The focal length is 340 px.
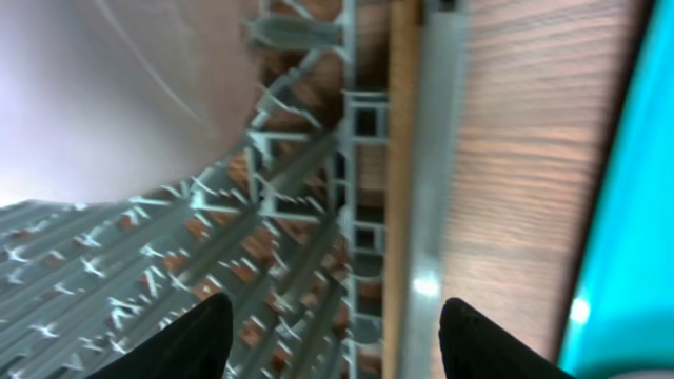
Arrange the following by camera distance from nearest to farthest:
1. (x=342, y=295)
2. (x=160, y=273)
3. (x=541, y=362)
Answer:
(x=541, y=362) < (x=342, y=295) < (x=160, y=273)

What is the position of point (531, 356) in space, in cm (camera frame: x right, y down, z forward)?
(3.5, 3.0, 6.2)

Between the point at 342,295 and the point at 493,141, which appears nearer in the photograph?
the point at 493,141

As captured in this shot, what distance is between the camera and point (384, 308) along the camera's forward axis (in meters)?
0.216

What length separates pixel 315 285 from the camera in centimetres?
24.0

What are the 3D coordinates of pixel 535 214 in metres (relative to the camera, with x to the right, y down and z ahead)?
(0.113, 0.014, 0.196)

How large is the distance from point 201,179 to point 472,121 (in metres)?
0.172

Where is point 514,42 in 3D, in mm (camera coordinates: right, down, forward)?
(87, -73, 168)

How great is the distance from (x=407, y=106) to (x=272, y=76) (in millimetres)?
79

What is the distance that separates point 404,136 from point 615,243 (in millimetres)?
134

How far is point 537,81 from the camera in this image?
0.562 feet

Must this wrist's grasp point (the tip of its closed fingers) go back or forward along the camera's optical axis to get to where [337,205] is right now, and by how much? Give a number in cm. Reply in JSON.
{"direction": "forward", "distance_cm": 11.0}

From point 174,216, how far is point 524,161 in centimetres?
23.2

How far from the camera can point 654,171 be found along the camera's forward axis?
0.170 meters

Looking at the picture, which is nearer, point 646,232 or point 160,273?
point 646,232

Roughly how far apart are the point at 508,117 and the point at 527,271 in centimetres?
9.7

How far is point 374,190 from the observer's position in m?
0.201

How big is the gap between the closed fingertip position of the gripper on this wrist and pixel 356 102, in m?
0.115

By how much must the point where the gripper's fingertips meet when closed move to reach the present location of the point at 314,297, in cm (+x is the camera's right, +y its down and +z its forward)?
(-1.6, 4.1, 14.4)

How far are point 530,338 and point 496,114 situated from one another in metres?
0.153

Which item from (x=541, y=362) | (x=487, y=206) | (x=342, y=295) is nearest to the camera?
(x=541, y=362)

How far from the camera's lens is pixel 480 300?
0.225 metres

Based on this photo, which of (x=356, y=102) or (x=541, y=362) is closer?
(x=541, y=362)

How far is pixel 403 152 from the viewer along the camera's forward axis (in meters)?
0.173

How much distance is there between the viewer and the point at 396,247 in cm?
19.6

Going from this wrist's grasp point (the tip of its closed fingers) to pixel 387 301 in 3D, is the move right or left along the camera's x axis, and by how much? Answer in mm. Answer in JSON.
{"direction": "right", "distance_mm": 31}

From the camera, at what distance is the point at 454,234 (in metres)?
0.213
